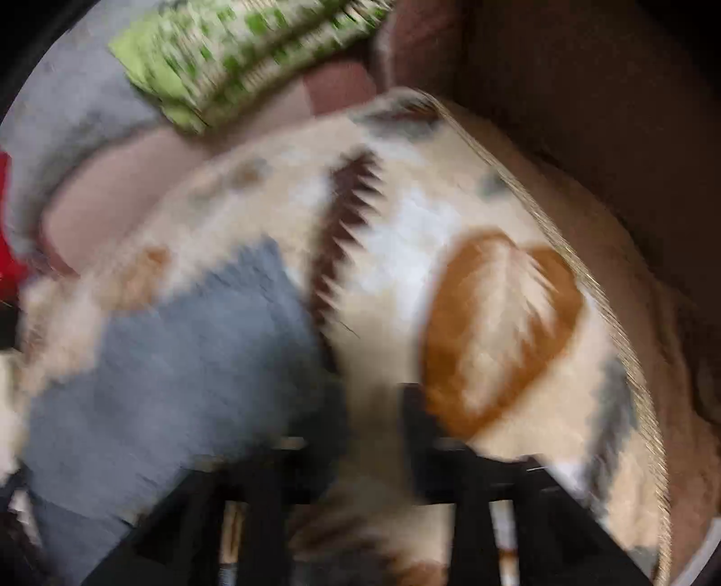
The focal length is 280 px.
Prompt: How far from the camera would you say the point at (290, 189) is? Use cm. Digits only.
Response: 24.5

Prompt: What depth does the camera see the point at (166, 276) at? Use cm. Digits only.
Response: 23.2

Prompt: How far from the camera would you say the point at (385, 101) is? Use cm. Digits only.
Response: 30.7

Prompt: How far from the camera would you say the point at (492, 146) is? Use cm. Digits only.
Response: 23.5

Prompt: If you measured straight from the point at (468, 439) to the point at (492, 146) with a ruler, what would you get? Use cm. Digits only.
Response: 28.2

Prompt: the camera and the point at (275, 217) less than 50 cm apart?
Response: yes

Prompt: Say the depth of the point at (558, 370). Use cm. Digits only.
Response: 12.7

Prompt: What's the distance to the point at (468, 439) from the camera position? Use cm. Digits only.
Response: 12.7

